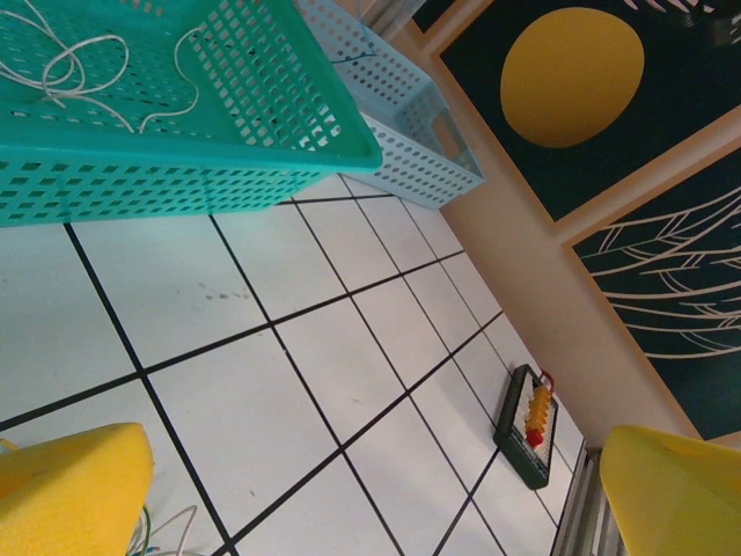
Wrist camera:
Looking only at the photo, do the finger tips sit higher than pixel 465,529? yes
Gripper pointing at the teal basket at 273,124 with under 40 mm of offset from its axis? no
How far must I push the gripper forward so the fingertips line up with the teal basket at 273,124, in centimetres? 33.2 cm
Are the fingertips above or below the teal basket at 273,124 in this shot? below
